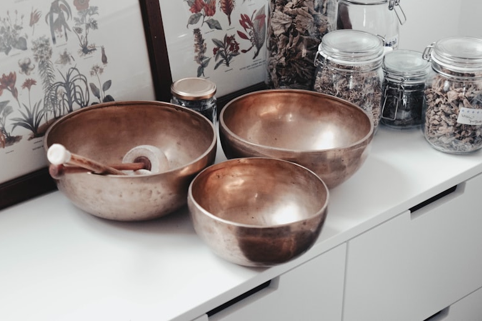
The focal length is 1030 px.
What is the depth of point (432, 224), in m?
1.500
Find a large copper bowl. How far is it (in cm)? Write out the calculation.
Location: (124, 136)
Endpoints: (46, 150), (216, 148)
Apparent span = √((216 − 46)² + (150 − 148)²) = 170 px
Actual span ≈ 24.2 cm
Distance from the camera = focal length × actual span / apparent span = 1030 × 24.2 / 170 = 146.6 cm
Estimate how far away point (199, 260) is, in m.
1.327
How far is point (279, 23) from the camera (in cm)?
154.0
